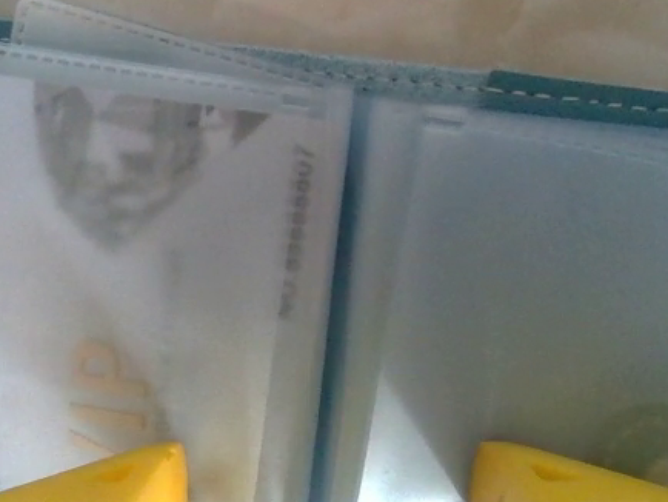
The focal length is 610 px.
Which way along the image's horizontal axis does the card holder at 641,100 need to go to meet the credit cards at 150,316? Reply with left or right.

Left

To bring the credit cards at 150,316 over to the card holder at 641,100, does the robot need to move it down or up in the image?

Up

